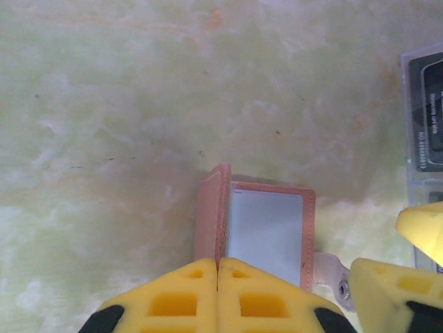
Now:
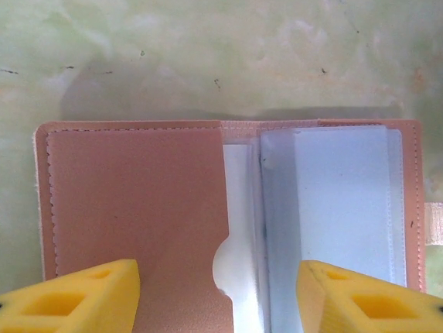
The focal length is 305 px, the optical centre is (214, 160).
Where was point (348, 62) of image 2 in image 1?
[296, 122]
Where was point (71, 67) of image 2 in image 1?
[111, 159]
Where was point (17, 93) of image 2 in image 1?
[83, 178]
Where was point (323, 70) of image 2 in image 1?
[277, 132]
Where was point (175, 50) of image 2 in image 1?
[173, 137]
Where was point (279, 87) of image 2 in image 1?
[245, 149]
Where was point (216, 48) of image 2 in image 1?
[199, 131]
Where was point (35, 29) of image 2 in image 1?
[90, 140]
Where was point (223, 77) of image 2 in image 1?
[204, 149]
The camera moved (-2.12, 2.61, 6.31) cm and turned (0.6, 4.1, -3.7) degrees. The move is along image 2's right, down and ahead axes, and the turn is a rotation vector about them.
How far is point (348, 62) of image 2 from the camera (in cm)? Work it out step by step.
In image 1: (296, 122)
Lens distortion: small
Without the rotation = (296, 122) rotated by (-0.6, -4.1, 3.7) degrees = (275, 130)
Disparity in x = 275 - 348 = -73 px
Pixels from centre = 275 - 214 = 61 px
Depth = (focal length * move right - pixels from centre * move ahead) / disparity = (305 * (-2.12) - 61 * 6.31) / (-73) = (-646.6 - 384.91) / (-73) = -1031.51 / (-73) = 14.1 cm
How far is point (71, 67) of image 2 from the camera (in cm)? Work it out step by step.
In image 1: (111, 159)
Lens distortion: small
Without the rotation = (111, 159) rotated by (-0.6, -4.1, 3.7) degrees = (86, 155)
Disparity in y = 155 - 67 = 88 px
Pixels from centre = 155 - 160 = -5 px
Depth = (focal length * move down - pixels from centre * move ahead) / disparity = (305 * 2.61 - (-5) * 6.31) / 88 = (796.05 - (-31.55)) / 88 = 827.6 / 88 = 9.4 cm
